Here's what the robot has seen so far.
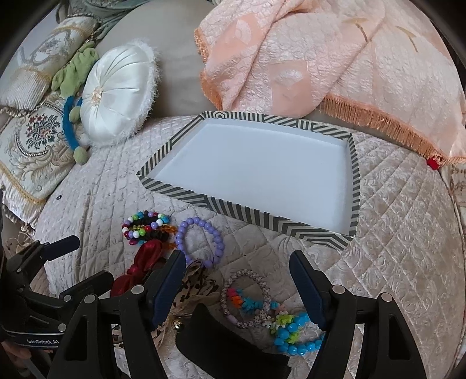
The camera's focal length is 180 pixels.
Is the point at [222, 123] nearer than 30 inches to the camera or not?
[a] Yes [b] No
a
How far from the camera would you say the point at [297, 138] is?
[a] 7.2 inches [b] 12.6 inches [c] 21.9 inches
b
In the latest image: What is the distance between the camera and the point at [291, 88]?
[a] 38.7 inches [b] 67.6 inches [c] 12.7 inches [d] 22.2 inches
c
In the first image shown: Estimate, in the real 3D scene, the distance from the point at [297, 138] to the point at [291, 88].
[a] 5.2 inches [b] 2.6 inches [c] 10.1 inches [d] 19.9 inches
a
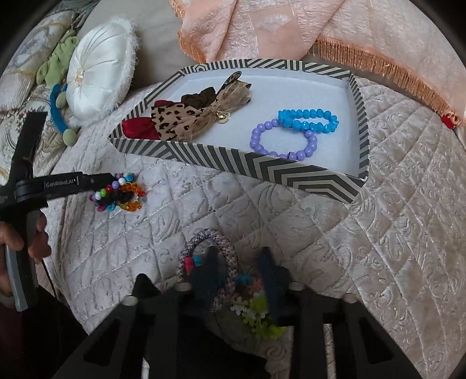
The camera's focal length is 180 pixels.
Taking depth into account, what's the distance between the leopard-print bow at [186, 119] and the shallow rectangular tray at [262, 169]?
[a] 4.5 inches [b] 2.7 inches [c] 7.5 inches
a
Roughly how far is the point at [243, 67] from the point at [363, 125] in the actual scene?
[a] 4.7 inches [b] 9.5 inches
b
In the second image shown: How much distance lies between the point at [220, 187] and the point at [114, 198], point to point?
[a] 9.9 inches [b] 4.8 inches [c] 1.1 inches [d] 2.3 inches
b
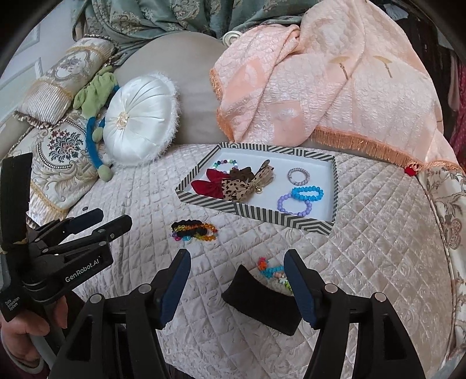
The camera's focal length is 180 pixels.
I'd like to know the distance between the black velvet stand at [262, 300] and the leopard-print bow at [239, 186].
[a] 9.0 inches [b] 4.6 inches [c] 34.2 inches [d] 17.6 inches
a
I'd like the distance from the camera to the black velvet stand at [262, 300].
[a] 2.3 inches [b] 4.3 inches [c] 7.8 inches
c
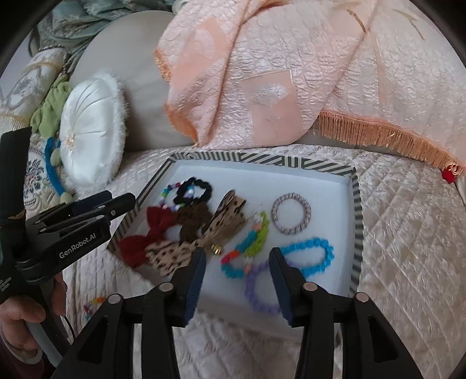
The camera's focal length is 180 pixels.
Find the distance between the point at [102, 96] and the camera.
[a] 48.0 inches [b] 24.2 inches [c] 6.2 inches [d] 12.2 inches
d
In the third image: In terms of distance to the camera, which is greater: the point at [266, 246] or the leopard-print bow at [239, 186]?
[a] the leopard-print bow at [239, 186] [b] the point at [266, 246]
a
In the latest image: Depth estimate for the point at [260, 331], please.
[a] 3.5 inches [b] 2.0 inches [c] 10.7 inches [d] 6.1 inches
d
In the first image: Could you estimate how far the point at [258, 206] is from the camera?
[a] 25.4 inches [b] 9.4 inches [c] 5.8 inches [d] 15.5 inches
b
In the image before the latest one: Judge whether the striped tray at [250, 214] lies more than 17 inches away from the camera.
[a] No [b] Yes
a
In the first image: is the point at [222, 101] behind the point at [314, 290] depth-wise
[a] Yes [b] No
a
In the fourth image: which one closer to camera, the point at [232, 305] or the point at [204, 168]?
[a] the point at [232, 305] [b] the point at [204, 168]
a
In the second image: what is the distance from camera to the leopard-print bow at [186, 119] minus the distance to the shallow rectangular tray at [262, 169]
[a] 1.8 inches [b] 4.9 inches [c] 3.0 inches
a
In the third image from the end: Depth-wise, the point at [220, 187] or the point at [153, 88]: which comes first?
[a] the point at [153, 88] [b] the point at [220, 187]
b
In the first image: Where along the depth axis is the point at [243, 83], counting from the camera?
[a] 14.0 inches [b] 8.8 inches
a
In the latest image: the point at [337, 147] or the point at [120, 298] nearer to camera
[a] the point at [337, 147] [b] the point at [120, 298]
b
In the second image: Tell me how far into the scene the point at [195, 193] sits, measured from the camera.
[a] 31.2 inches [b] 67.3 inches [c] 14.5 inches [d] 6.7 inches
d
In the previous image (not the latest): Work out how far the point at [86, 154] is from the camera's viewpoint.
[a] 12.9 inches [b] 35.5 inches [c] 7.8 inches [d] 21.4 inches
d
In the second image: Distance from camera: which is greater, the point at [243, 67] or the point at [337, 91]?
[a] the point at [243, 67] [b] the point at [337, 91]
a
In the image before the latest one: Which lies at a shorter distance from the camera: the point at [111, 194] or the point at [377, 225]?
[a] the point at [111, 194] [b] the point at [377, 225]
b
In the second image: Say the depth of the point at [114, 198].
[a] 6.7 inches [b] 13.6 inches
a
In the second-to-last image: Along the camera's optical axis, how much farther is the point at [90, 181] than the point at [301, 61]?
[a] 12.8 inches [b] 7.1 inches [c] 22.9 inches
b
